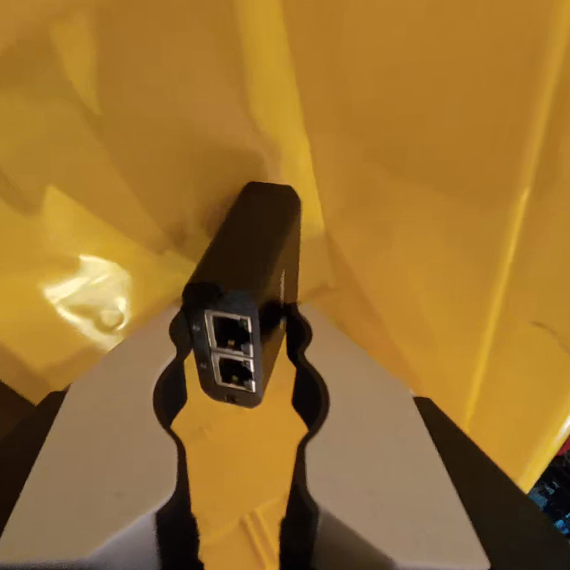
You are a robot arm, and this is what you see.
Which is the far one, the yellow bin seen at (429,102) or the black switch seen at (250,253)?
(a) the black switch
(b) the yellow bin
a
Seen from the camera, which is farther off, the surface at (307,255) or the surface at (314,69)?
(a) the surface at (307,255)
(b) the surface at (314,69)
a
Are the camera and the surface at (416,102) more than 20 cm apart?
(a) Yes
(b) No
b
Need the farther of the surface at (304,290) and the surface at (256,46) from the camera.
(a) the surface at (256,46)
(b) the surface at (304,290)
b
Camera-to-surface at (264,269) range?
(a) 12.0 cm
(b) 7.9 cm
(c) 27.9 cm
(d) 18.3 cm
a
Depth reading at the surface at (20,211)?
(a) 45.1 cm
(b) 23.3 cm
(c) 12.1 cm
c
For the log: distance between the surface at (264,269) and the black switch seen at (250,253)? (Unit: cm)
0.7 cm
